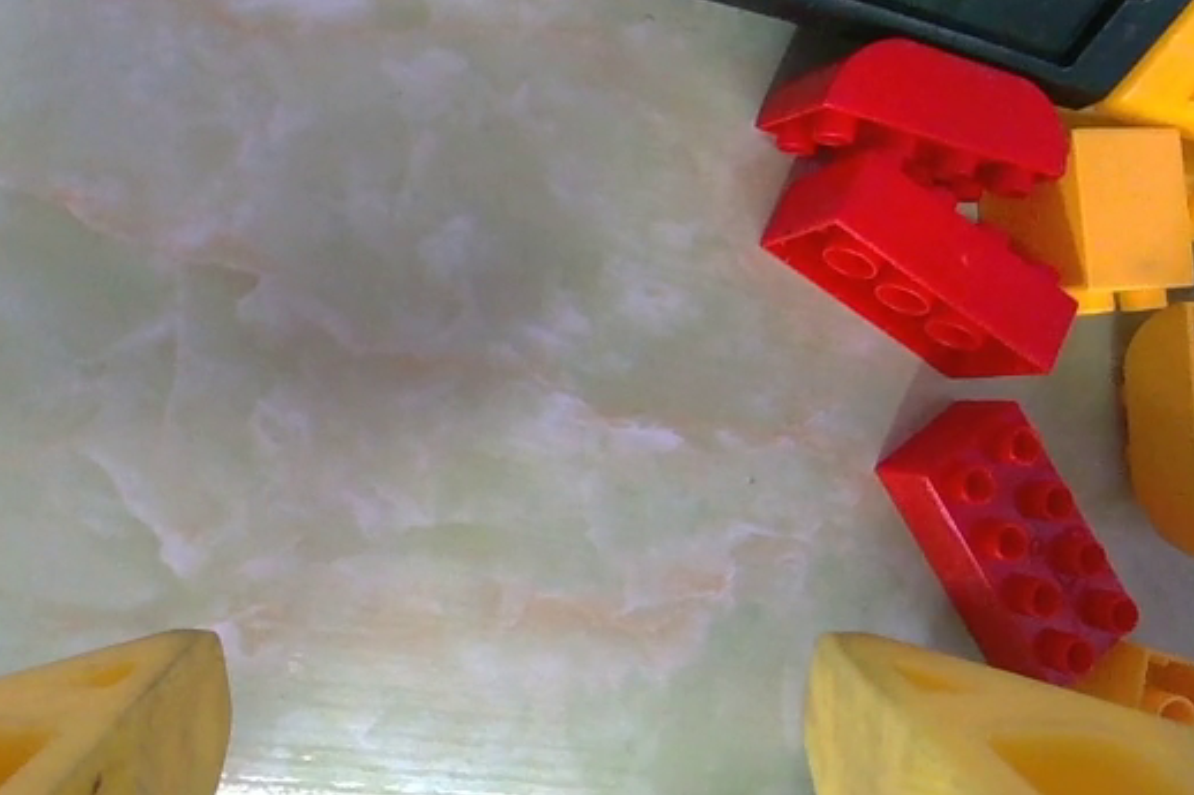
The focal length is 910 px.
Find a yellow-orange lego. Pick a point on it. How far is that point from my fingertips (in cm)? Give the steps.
Where the fingertips would meet: pixel (515, 621), depth ≈ 9.5 cm
Yellow-orange lego: pixel (1112, 224), depth ≈ 20.9 cm
Forward = object depth - fingertip depth = 20.9 - 9.5 = 11.4 cm
Right of the fingertips ≈ 14.0 cm
Down from the fingertips ≈ -5.6 cm
Total distance = √(forward² + right² + down²) = √(11.4² + 14.0² + (-5.6)²) = 18.9 cm
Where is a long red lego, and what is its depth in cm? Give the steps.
Pixel: (990, 510)
Edges: (935, 417), (1084, 671)
Apparent size = √((1084 - 935)² + (671 - 417)²) = 294 px
True size ≈ 6.8 cm
Distance = focal length · true size / apparent size = 910 · 6.8 / 294 = 21.0 cm
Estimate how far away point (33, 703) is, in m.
0.073
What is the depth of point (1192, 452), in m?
0.222
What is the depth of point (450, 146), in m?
0.204
